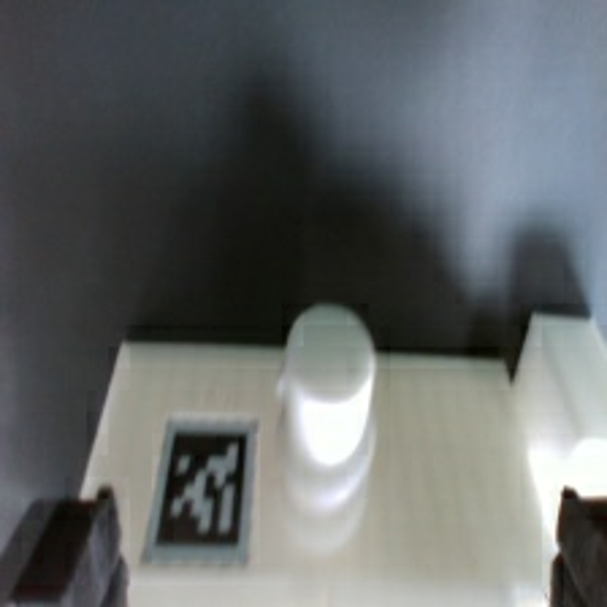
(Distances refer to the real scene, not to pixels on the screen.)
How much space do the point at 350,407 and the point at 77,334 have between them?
0.291 feet

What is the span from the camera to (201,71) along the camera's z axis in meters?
0.10

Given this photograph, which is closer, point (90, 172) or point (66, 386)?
point (90, 172)

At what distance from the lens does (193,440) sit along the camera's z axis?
0.11 m

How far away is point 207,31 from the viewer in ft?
0.33

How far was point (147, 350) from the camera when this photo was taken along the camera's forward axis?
12.8cm

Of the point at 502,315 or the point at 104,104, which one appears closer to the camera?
the point at 104,104

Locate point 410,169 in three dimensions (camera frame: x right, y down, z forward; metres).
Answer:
(0.027, -0.019, 0.113)

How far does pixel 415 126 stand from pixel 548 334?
0.06 m

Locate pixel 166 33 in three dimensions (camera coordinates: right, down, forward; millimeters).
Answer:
(-33, -35, 100)

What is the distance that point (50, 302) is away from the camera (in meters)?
0.12

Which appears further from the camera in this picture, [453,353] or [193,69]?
[453,353]

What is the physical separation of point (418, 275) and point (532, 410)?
0.131 feet

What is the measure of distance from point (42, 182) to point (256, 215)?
5.6 cm

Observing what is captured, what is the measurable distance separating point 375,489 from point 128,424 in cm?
6.6

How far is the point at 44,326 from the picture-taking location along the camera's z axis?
0.422 ft

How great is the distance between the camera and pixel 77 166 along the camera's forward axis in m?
0.11

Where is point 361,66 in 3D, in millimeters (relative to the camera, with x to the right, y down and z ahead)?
(13, -31, 103)

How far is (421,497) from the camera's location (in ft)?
0.37

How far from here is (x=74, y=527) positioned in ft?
0.23

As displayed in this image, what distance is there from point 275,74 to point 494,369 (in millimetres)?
85
